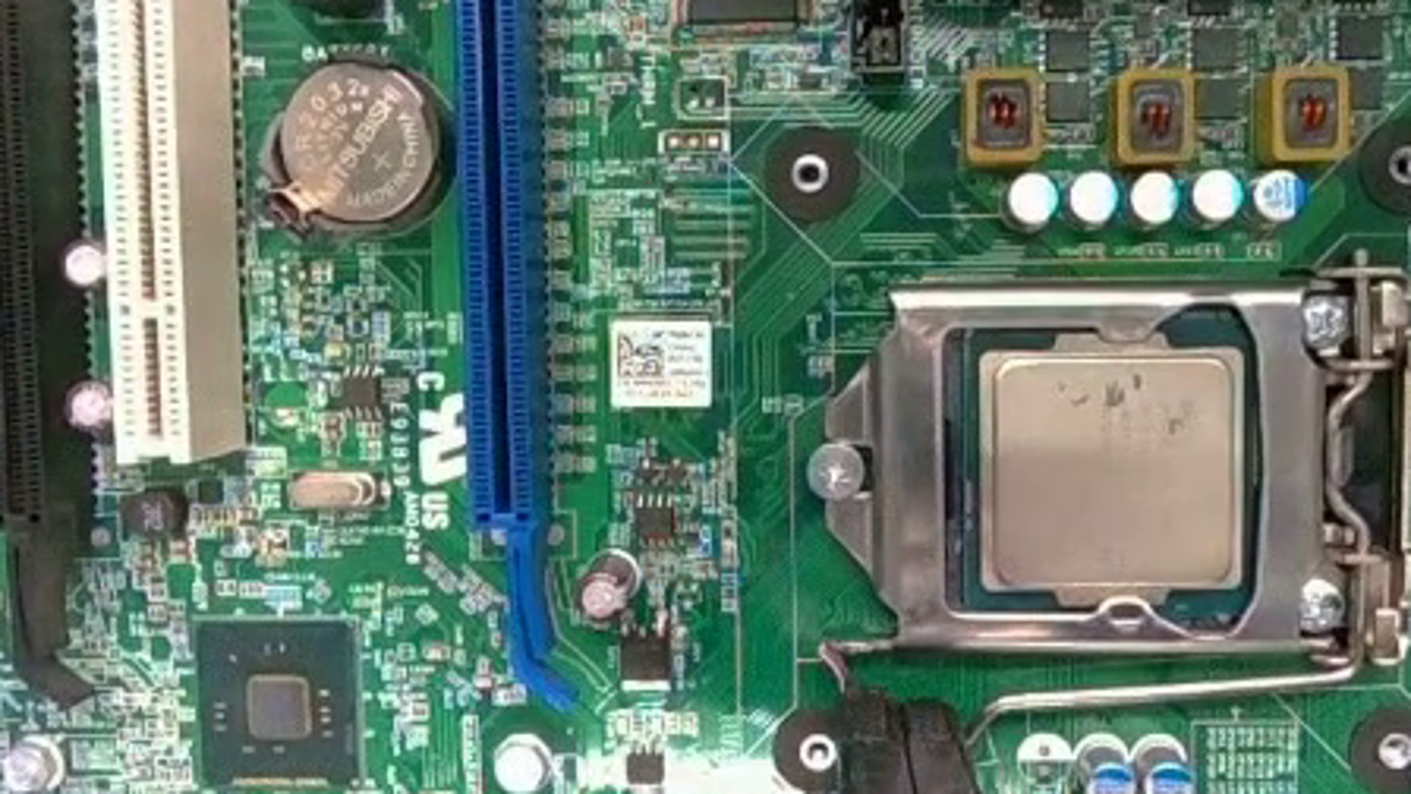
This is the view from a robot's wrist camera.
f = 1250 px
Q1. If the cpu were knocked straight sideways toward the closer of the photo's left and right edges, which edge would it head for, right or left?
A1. Right.

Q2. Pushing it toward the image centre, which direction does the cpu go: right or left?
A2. Left.

